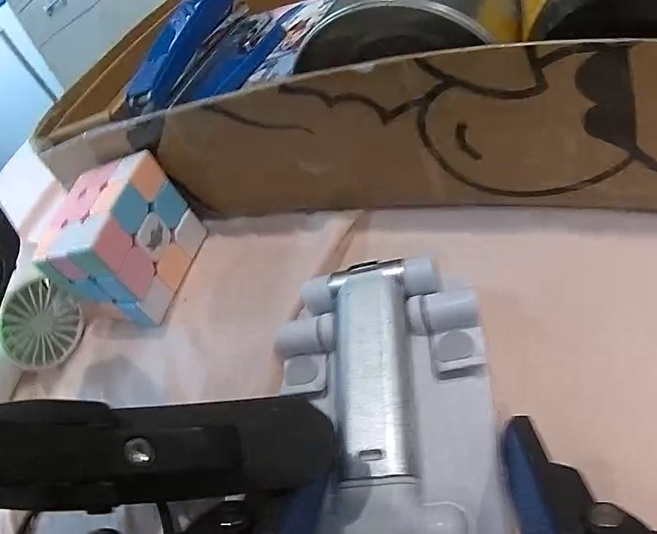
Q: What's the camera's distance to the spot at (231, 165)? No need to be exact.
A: 0.21 m
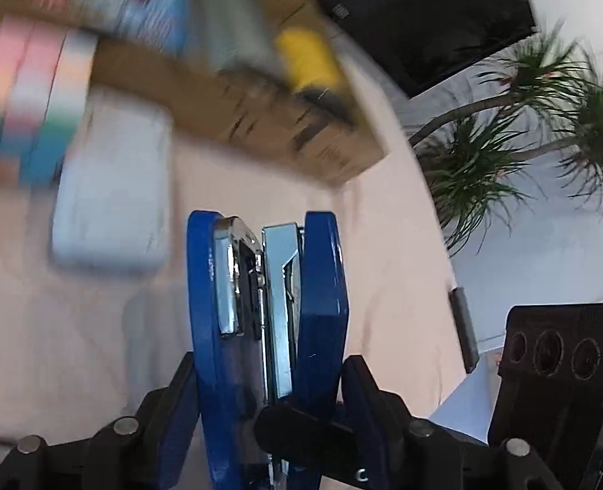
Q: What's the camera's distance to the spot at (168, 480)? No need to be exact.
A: 0.06 m
